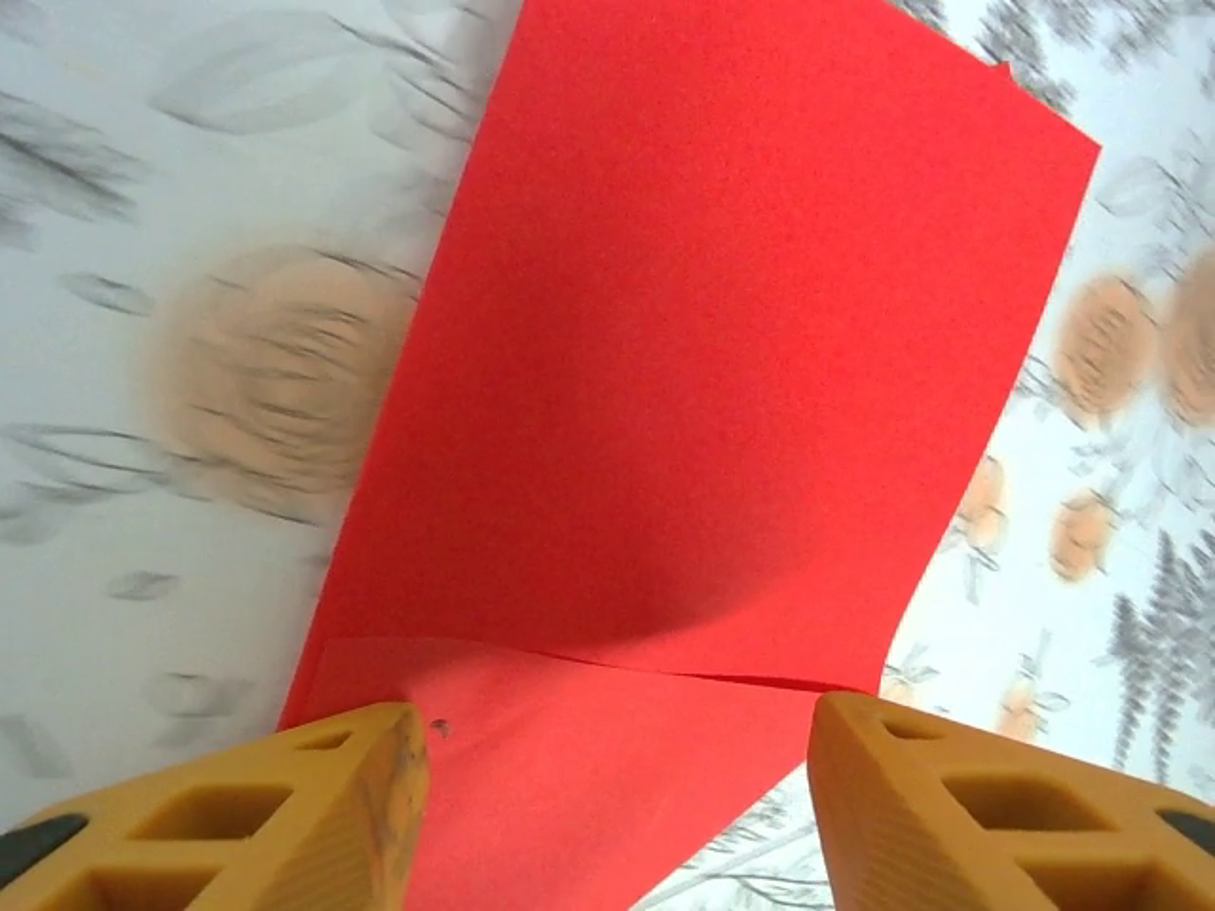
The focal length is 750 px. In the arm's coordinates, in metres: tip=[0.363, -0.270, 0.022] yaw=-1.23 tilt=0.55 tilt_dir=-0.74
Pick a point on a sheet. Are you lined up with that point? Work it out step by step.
Sheet: pixel (722, 361)
Where the gripper would land: (576, 695)
Error right in the picture ~ 0.022 m
Error up in the picture ~ 0.045 m
Picture right, in the arm's axes = (cos(yaw), sin(yaw)) = (cos(-1.23), sin(-1.23)) = (0.334, -0.942)
Picture up, in the arm's axes = (-sin(yaw), cos(yaw)) = (0.942, 0.334)
Move = error right * picture right + error up * picture up = 0.022 * (0.334, -0.942) + 0.045 * (0.942, 0.334) = (0.050, -0.006) m
New position = tip + move = (0.363, -0.270) + (0.050, -0.006) = (0.413, -0.276) m
Length of the move = sqrt(0.050**2 + (-0.006)**2) = 0.050 m
Lined up (within 0.02 m)? 0.050 >= 0.02, so no
